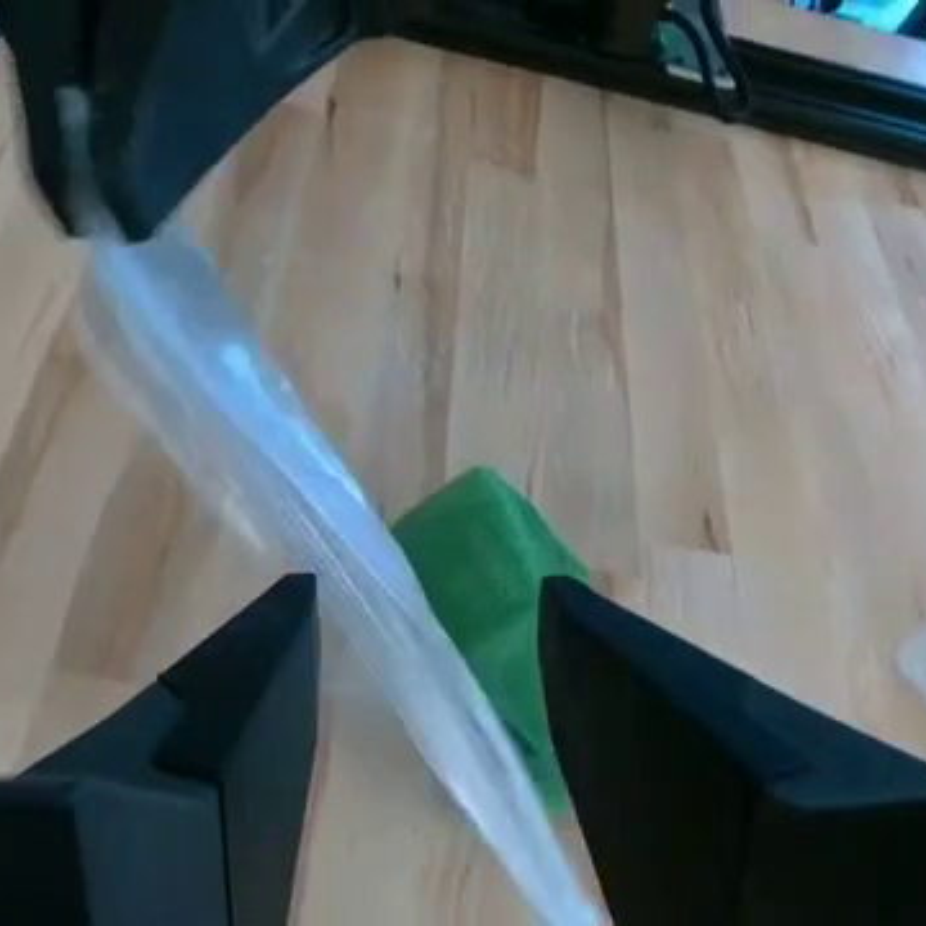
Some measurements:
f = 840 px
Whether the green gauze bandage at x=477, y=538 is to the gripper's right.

yep

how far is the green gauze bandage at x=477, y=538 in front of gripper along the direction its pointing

about 17.1 cm

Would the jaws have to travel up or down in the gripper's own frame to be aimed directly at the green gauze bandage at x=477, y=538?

down

